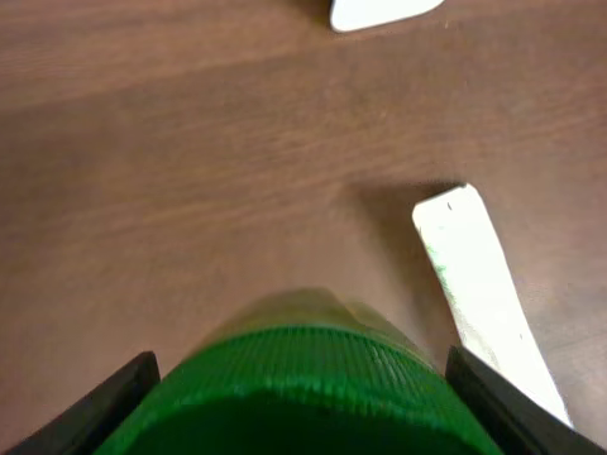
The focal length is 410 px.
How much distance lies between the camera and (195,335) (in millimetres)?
255

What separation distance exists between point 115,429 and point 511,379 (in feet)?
0.773

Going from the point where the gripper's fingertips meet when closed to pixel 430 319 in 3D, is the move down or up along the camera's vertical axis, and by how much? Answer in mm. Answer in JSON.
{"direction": "down", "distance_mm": 29}

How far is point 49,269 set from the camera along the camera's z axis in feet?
0.796

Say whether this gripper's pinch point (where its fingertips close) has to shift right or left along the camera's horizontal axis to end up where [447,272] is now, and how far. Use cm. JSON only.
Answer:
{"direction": "right", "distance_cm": 8.6}

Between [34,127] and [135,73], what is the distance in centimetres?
6.8

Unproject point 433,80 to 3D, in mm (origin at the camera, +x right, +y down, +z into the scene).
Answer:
(93, -105, 292)

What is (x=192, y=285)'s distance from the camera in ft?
0.841

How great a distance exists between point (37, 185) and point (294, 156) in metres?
0.157

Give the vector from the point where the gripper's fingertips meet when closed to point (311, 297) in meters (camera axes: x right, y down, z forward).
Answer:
(0.006, 0.012, 0.173)

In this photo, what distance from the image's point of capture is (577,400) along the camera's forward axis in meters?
0.297

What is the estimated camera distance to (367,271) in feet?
0.905

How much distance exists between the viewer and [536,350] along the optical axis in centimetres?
26.5

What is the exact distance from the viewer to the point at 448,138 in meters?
0.291

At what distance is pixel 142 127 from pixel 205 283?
10.6 centimetres

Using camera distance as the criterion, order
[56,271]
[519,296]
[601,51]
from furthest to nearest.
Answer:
[601,51], [519,296], [56,271]

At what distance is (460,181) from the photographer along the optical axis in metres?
0.291

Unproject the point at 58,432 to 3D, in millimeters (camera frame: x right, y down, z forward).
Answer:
(-36, 31, 61)

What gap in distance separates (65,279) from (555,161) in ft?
1.139

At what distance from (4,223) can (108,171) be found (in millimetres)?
65

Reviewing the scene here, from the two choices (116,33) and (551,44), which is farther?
(551,44)

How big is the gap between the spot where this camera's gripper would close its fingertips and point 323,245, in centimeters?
17.8

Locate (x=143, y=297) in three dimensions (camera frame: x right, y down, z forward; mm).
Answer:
(-98, 43, 251)

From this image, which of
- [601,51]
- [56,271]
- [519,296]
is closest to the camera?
[56,271]

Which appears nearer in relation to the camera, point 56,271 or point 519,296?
point 56,271

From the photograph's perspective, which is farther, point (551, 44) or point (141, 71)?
point (551, 44)

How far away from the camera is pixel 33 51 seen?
0.247 meters
